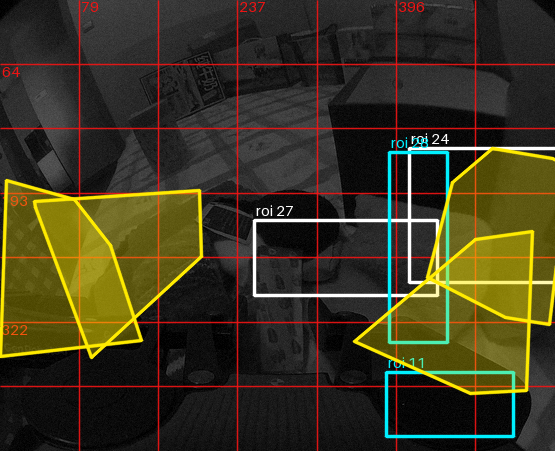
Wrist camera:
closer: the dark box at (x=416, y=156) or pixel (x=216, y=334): Pixel (x=216, y=334).
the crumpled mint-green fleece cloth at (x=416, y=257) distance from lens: 130 mm.
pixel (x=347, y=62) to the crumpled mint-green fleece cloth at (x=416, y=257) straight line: 694 mm.
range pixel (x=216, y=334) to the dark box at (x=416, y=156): 170 mm.
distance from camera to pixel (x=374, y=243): 173 mm.
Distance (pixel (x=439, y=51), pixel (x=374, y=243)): 538 mm.
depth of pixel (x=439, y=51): 367 mm.
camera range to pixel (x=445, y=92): 345 mm.
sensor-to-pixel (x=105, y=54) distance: 1091 mm.
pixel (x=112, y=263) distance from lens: 260 mm.
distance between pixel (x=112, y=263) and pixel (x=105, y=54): 1767 mm.
